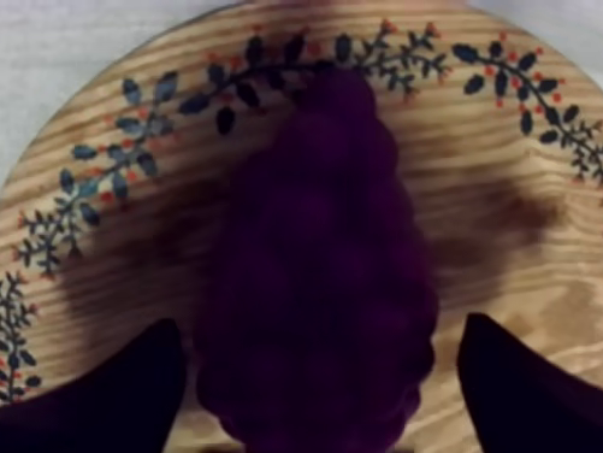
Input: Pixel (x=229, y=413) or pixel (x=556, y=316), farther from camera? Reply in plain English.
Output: That would be pixel (x=556, y=316).
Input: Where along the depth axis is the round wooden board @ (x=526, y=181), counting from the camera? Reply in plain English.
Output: It's roughly 13.9 centimeters from the lens.
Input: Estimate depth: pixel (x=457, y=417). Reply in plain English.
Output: Somewhere near 17.1 centimeters.
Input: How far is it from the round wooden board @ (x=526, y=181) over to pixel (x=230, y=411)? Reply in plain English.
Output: I'd say 11.4 centimeters.
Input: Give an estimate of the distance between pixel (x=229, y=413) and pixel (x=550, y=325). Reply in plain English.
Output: Just about 12.4 centimeters.
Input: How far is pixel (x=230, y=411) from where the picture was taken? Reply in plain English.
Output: The camera is 11.8 centimeters from pixel (x=230, y=411).
